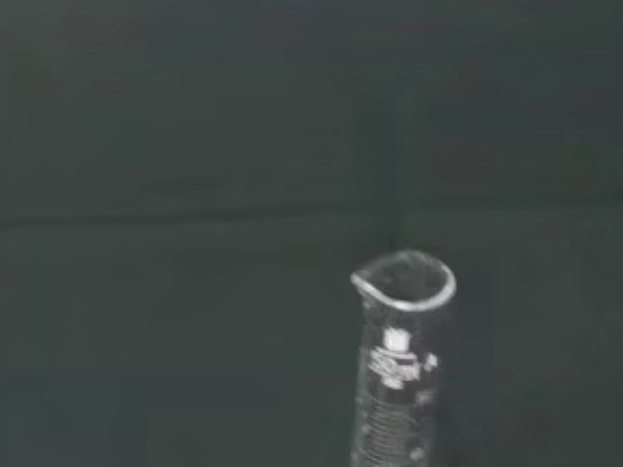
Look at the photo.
Q: Which is nearer to us in this shot, point (334,223) or point (9,3)?
A: point (334,223)
Q: In this picture, how far from the camera is point (466,119)? (Unit: mm)
A: 839
Q: Distance between point (252,230) and point (334,223) please
(Unit: mm)
A: 47
Q: Measure how far point (31,334) and point (9,3) are from each other. (Unit: mm)
A: 347
